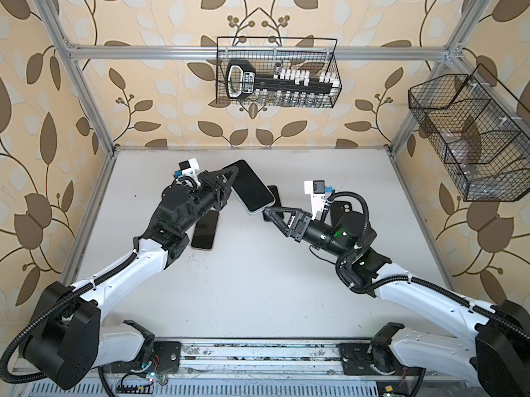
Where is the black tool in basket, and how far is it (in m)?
(242, 82), 0.852 m
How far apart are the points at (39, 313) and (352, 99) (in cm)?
107.4
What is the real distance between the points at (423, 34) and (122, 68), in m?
0.948
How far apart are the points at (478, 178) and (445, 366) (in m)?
0.376
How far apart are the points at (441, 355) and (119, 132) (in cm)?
119.2
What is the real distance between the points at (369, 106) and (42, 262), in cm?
119.3
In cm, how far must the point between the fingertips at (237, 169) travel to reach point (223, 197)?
8.9
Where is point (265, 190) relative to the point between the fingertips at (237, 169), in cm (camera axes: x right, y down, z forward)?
6.5, 5.2, -3.5
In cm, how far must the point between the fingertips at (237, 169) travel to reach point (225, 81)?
27.8
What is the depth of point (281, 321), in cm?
81.4
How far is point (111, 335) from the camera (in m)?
0.555
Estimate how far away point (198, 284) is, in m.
0.888
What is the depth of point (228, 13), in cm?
85.9
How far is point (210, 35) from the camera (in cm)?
91.0
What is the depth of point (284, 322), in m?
0.810
